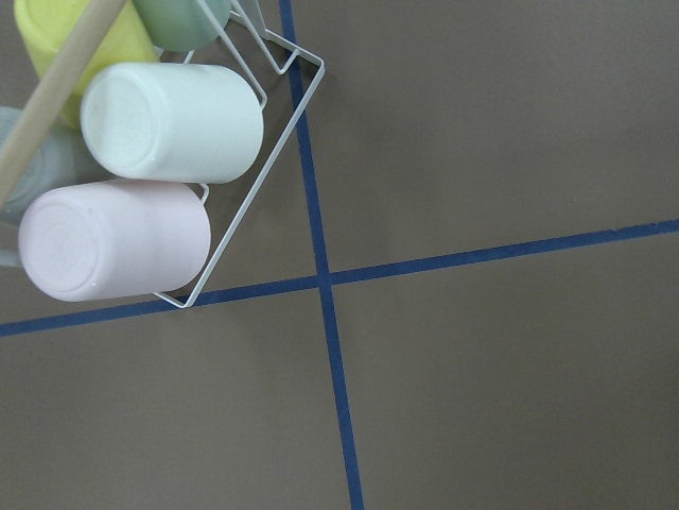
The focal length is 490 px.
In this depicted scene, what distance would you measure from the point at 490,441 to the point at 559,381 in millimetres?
71

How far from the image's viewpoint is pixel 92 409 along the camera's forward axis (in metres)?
0.397

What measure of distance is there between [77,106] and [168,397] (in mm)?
231

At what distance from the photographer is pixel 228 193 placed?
1.322 ft

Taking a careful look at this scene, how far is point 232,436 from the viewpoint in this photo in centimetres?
39.1

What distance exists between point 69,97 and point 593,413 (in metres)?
0.418

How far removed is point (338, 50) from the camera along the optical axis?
0.408 m

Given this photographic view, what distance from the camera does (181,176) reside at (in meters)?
0.280

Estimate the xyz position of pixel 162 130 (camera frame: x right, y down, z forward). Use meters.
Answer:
(-0.089, -0.064, 0.247)

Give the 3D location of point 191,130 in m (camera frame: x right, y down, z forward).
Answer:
(-0.078, -0.067, 0.260)

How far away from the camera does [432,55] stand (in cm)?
40.5

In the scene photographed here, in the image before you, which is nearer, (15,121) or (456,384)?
(15,121)

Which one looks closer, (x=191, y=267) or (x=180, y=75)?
(x=180, y=75)

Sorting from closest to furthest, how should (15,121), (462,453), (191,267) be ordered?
(15,121) < (191,267) < (462,453)

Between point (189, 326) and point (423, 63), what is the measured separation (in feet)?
0.942

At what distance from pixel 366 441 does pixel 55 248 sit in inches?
10.32

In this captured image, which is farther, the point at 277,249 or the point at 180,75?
the point at 277,249

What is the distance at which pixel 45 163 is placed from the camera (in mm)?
254

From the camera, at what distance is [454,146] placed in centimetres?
40.0

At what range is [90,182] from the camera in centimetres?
28.4

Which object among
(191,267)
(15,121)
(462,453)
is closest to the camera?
(15,121)

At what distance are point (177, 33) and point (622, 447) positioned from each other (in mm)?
433

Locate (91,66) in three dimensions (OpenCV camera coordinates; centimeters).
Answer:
(-13.0, -10.0, 25.8)
